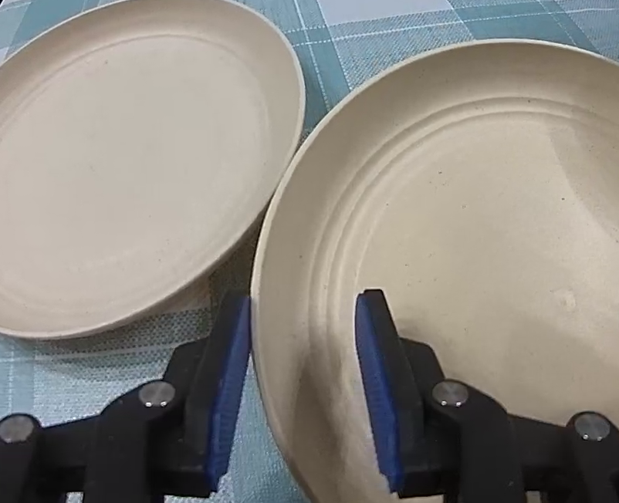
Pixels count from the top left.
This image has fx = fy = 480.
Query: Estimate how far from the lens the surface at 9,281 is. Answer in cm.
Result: 17.8 centimetres
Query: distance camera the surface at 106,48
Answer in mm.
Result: 235 millimetres
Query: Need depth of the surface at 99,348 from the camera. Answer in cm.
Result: 16.6 centimetres
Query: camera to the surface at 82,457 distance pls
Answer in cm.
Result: 7.0 centimetres
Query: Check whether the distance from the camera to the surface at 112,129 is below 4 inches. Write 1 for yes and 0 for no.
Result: 0
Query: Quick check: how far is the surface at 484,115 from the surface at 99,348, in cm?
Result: 17.3 centimetres
